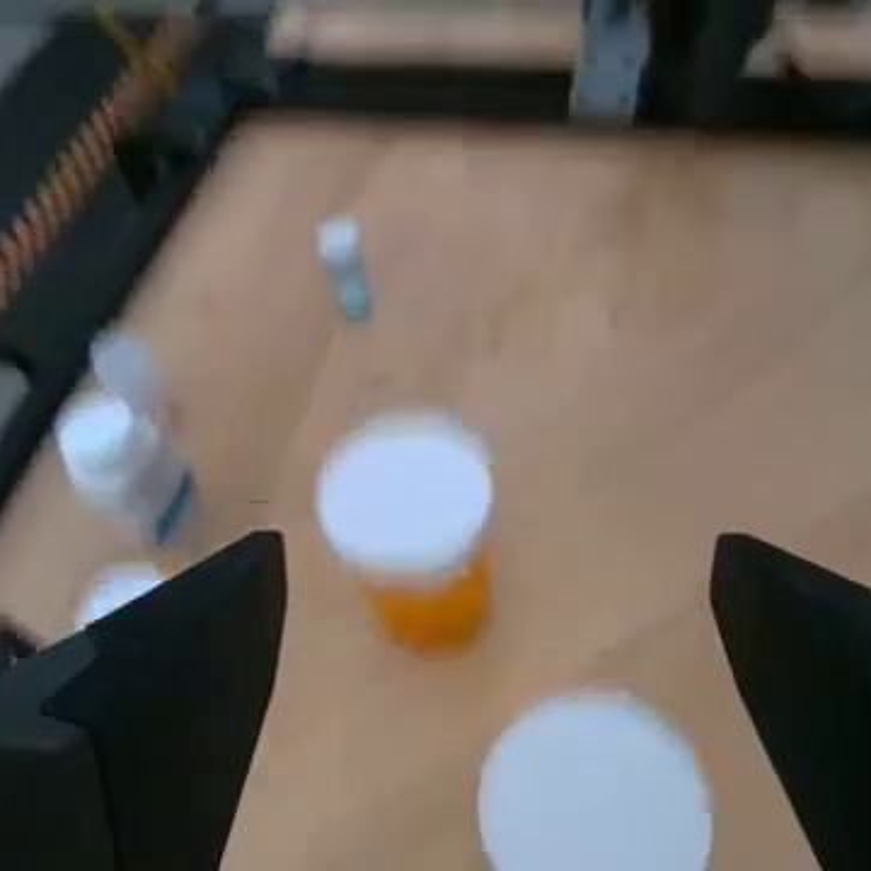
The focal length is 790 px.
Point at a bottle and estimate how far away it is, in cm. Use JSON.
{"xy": [339, 231], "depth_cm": 48.1}
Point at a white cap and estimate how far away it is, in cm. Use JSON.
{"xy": [593, 789], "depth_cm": 14.8}
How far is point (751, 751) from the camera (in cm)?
21.0
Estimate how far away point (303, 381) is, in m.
0.50
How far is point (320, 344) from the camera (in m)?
0.51
